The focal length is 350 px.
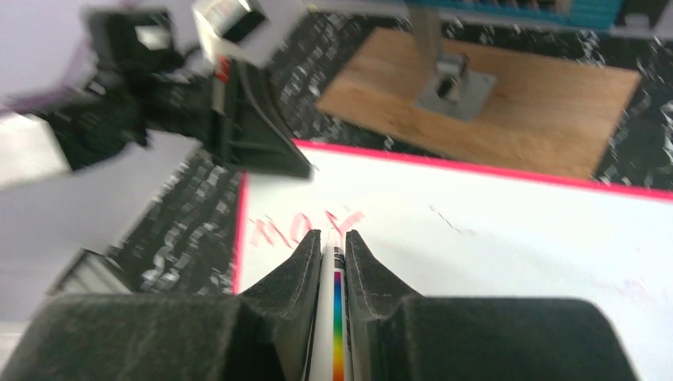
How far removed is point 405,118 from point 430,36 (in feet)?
0.433

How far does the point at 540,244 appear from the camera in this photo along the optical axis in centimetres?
26.4

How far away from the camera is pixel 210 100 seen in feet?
0.999

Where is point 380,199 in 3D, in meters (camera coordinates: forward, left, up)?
(0.302, -0.038, -0.005)

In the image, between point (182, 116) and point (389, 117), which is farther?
point (389, 117)

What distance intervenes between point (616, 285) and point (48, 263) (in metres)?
0.808

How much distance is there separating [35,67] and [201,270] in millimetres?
387

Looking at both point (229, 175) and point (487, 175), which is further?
point (229, 175)

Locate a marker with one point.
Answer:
(336, 318)

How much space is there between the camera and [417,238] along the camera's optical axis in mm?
295

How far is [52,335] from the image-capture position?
3.2 centimetres

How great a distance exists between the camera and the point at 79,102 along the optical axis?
11.13 inches

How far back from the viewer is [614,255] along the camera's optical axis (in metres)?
0.248

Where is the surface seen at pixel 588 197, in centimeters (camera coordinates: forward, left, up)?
(25.0, -18.5, -0.2)

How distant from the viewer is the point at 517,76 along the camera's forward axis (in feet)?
1.738

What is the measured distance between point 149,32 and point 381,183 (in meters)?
0.249

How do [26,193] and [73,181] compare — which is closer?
[26,193]

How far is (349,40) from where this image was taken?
72.0 cm
